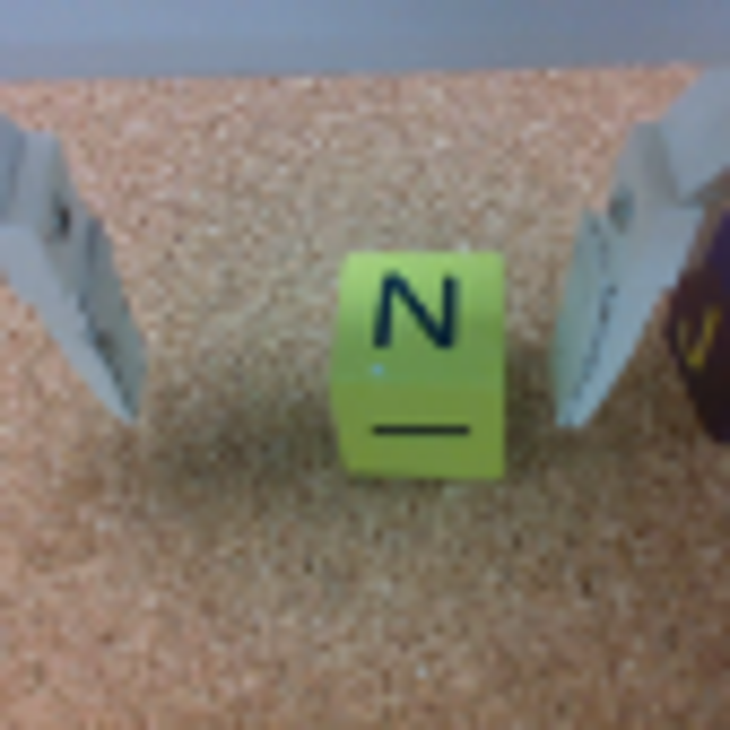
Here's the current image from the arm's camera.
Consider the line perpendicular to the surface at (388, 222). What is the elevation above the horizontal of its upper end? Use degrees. 90
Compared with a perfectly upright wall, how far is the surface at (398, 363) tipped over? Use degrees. 84
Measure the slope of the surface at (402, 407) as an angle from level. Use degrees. 87
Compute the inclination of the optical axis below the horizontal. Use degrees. 52
